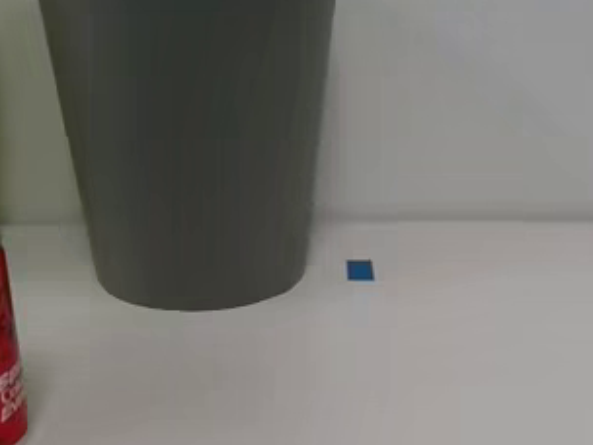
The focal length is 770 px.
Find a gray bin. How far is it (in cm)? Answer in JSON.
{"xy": [192, 112], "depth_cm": 45.3}
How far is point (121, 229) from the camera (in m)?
0.501
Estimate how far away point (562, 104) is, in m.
0.625
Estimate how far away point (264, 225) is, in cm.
50.1
